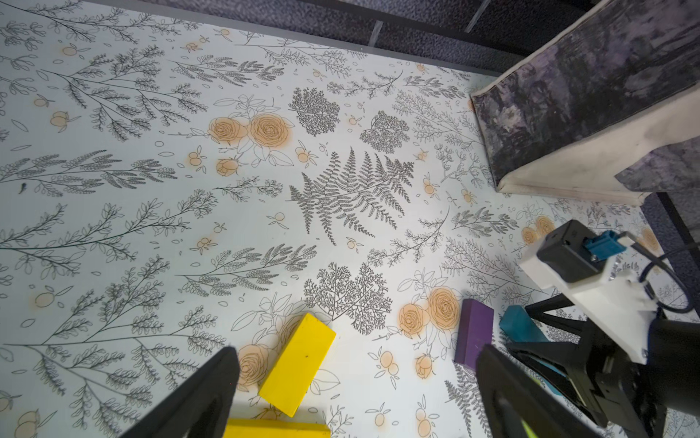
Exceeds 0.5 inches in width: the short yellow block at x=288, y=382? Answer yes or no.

yes

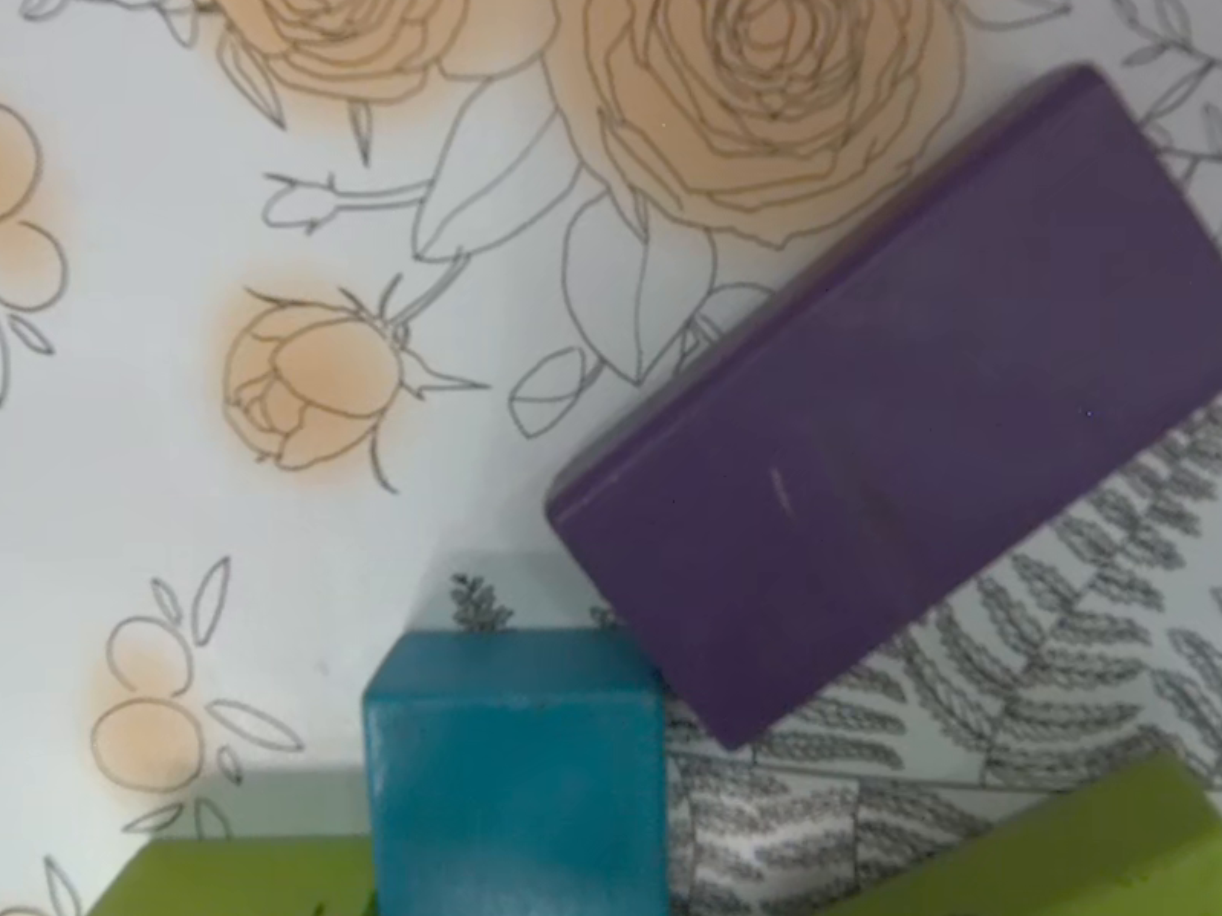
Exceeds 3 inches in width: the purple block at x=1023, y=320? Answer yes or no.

no

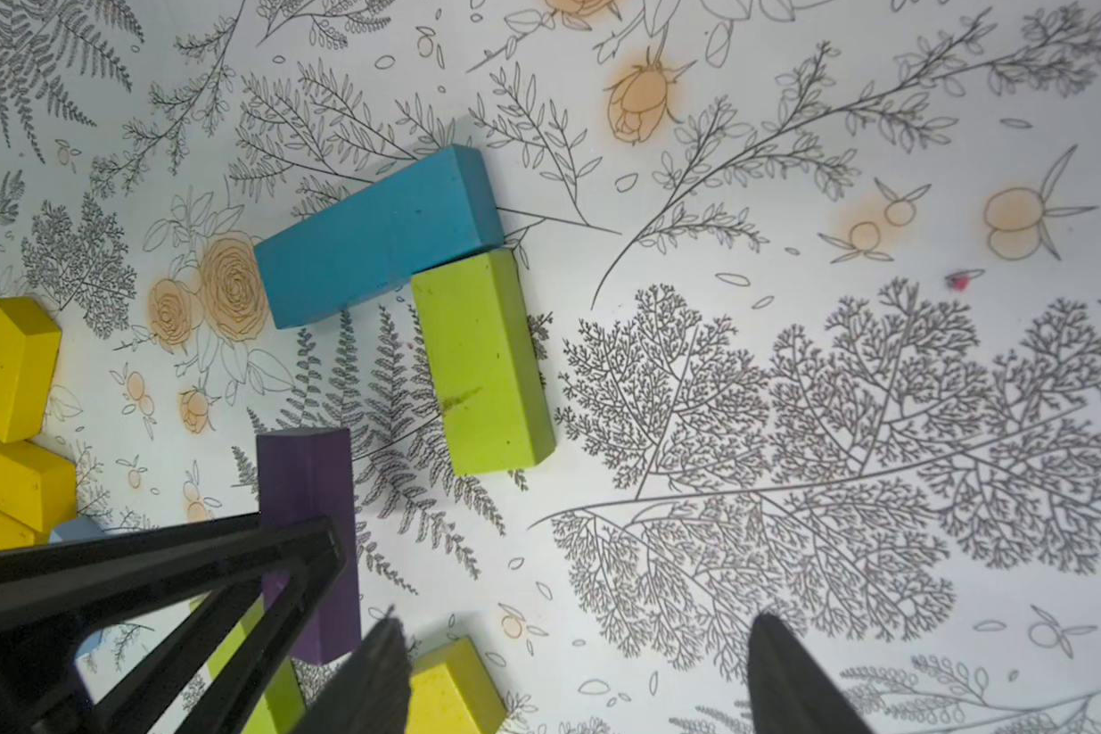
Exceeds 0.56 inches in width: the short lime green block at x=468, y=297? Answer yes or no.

yes

